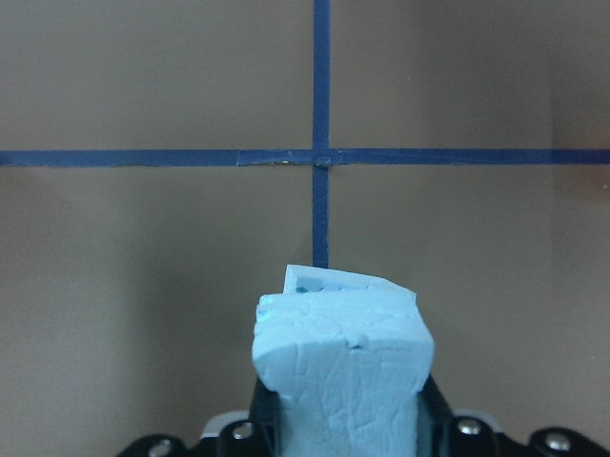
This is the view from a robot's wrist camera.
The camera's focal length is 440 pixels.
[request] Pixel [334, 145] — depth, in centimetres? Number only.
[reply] 27.2
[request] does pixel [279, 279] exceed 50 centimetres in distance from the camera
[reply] No
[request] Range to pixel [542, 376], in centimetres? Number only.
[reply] 29.0
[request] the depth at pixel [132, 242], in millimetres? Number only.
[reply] 262
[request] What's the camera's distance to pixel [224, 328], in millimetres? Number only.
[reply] 269
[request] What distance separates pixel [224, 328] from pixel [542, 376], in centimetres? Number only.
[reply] 20.9
